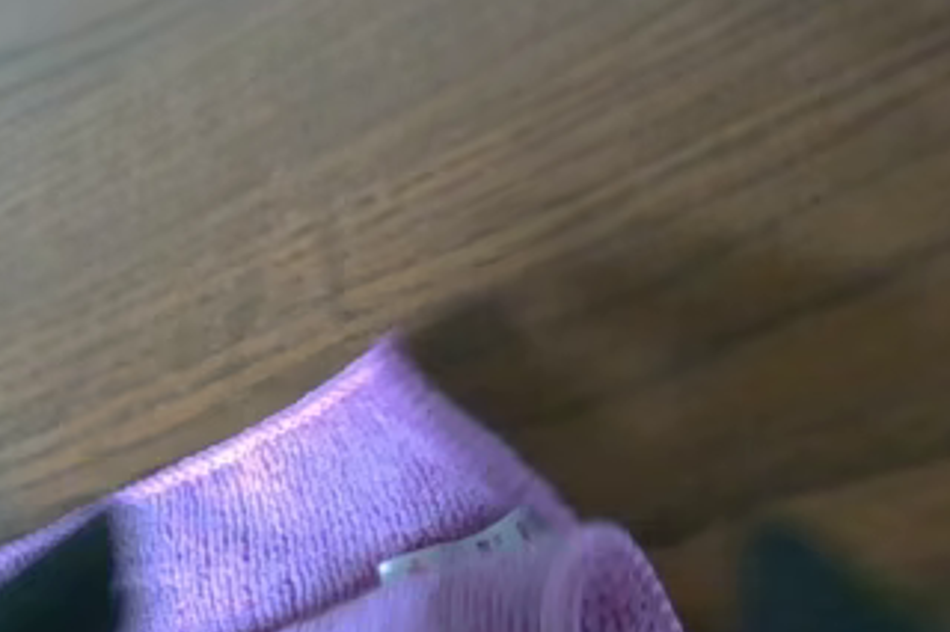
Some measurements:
- distance, fingertips to the small white tag: 0.068 m
